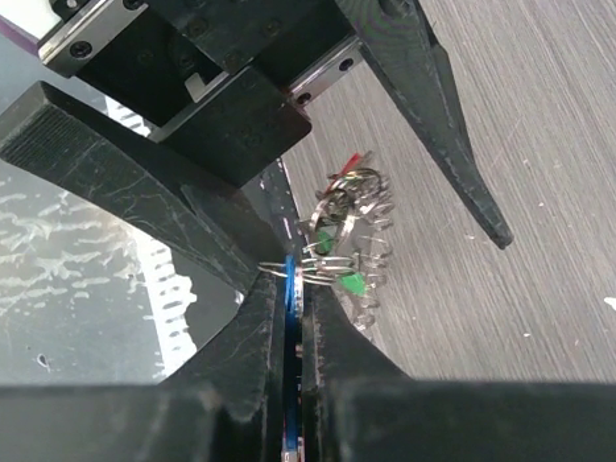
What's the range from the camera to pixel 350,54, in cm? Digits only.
20.6
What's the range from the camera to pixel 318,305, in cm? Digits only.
11.7
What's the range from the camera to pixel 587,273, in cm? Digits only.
40.2
